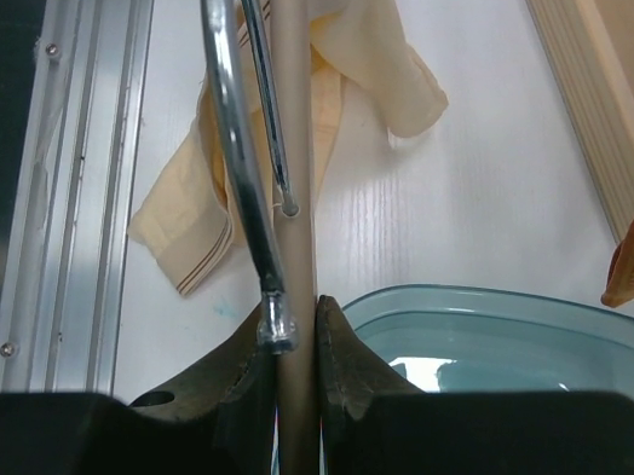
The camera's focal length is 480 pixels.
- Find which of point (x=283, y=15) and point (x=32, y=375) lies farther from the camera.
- point (x=32, y=375)
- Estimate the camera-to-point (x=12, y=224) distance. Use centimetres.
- 36.6 centimetres
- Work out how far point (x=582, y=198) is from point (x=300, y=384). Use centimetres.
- 34.9 centimetres
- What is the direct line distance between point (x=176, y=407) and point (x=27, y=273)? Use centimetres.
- 35.3 centimetres
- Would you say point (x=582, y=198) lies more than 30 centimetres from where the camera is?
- yes
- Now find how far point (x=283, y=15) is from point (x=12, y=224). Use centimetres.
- 33.0 centimetres
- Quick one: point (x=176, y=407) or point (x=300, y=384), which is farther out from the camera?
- point (x=300, y=384)
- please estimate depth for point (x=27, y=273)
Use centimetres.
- 35.8 centimetres
